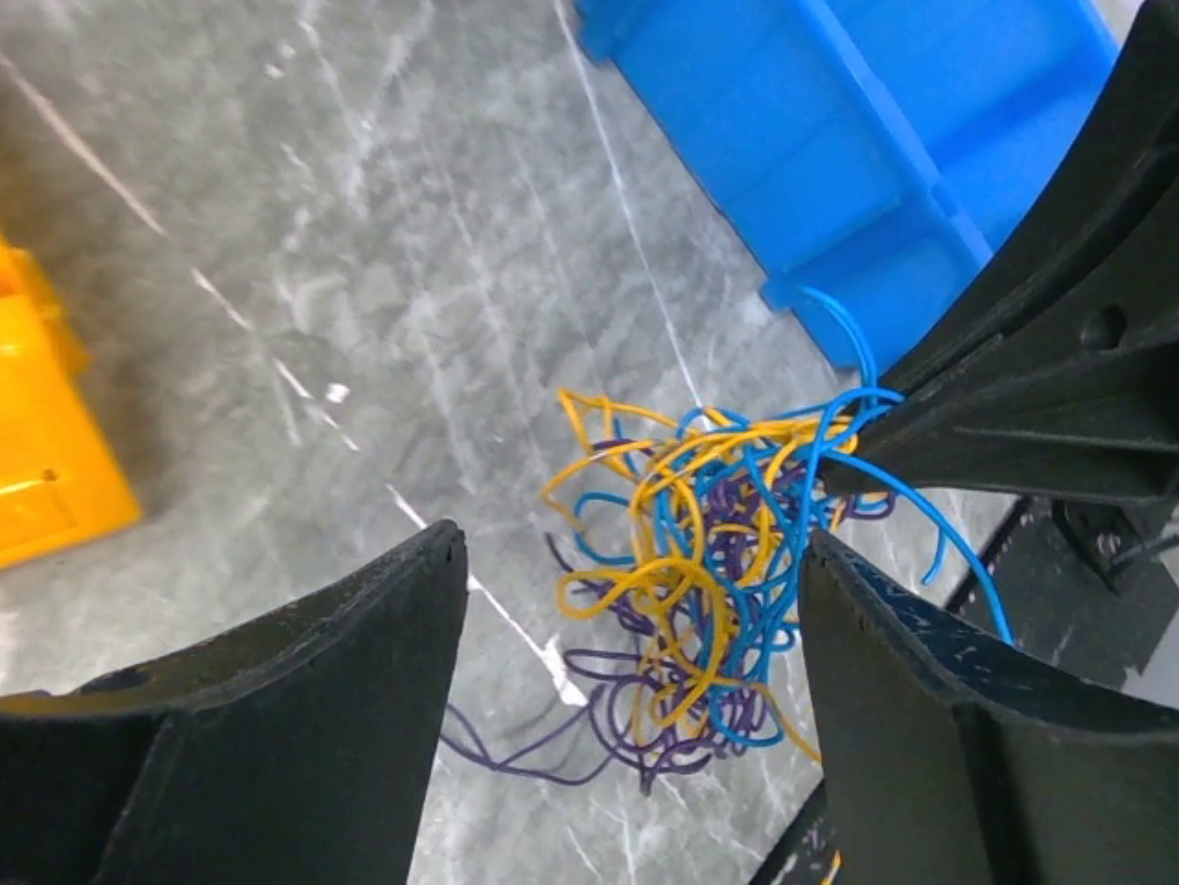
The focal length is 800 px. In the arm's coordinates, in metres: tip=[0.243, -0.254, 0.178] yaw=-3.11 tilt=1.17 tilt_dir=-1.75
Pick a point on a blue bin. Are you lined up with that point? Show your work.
Blue bin: at (870, 120)
Going straight down, the gripper lands at: (450, 586)
Offset right in the image ≈ 0.106 m
Offset up in the image ≈ 0.156 m
Image right, in the arm's axes = (cos(yaw), sin(yaw)) = (cos(-3.11), sin(-3.11)) = (-1.000, -0.032)
Image up, in the arm's axes = (-sin(yaw), cos(yaw)) = (0.032, -1.000)
Move = offset right * image right + offset up * image up = 0.106 * (-1.000, -0.032) + 0.156 * (0.032, -1.000) = (-0.101, -0.159) m
Goal = tip + move = (0.243, -0.254) + (-0.101, -0.159) = (0.142, -0.413) m
Length of the move = sqrt((-0.101)^2 + (-0.159)^2) = 0.188 m
Lined up (within 0.02 m)? 0.188 >= 0.02, so no
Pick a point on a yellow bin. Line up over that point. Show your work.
Yellow bin: at (8, 489)
Going straight down, the gripper lands at: (450, 586)
Offset right in the image ≈ -0.124 m
Offset up in the image ≈ 0.017 m
Image right, in the arm's axes = (cos(yaw), sin(yaw)) = (cos(-3.11), sin(-3.11)) = (-1.000, -0.032)
Image up, in the arm's axes = (-sin(yaw), cos(yaw)) = (0.032, -1.000)
Move = offset right * image right + offset up * image up = -0.124 * (-1.000, -0.032) + 0.017 * (0.032, -1.000) = (0.125, -0.013) m
Goal = tip + move = (0.243, -0.254) + (0.125, -0.013) = (0.368, -0.267) m
Length of the move = sqrt(0.125^2 + (-0.013)^2) = 0.126 m
Lined up before moving (within 0.02 m)? 0.126 >= 0.02, so no
